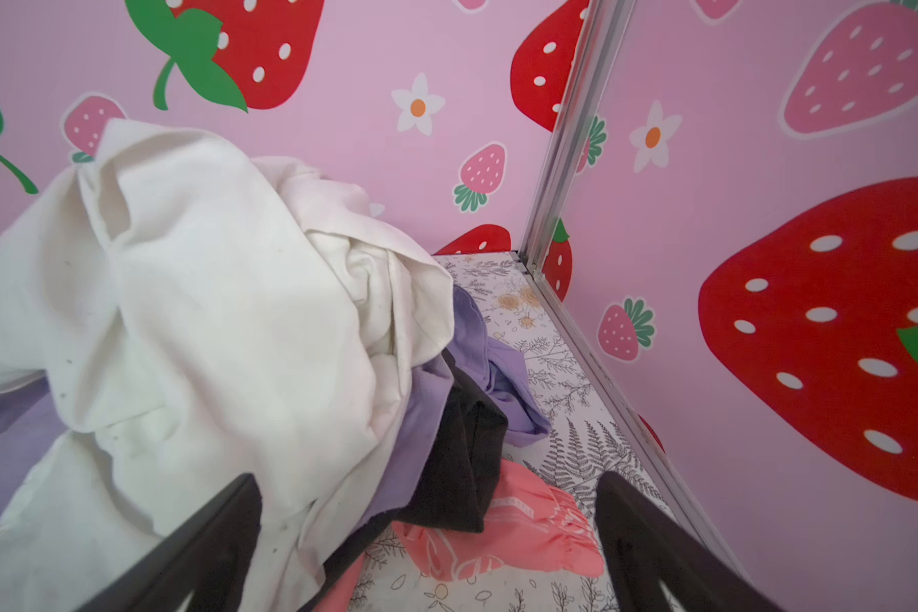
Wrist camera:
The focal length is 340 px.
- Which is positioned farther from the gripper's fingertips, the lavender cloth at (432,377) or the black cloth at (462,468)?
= black cloth
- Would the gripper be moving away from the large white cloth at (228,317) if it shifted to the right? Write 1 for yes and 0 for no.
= 1
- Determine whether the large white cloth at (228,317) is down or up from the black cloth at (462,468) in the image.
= up
